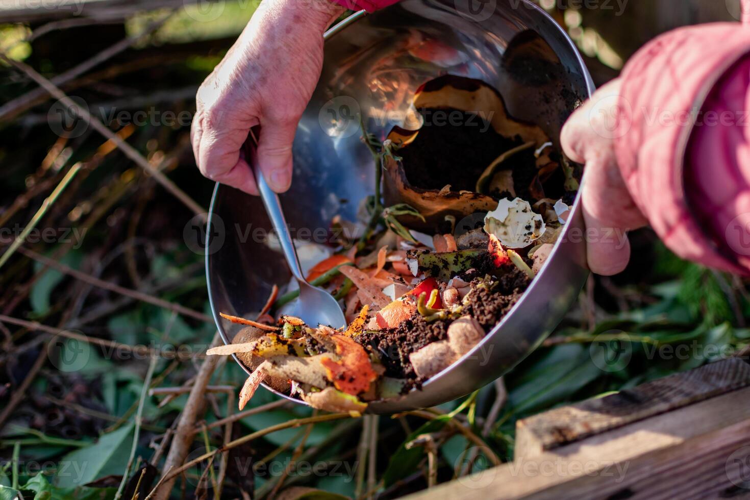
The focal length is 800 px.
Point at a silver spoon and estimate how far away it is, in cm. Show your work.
Location: (309, 294)
Endpoints: (250, 132), (322, 324)
Apparent size = sqrt((322 - 250)**2 + (324 - 132)**2) = 205 px
True size ~ 11.5 cm
Distance from the camera = focal length * true size / apparent size = 800 * 11.5 / 205 = 44.9 cm
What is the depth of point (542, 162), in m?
0.43
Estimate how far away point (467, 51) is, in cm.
45.5
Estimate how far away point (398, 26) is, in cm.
45.6
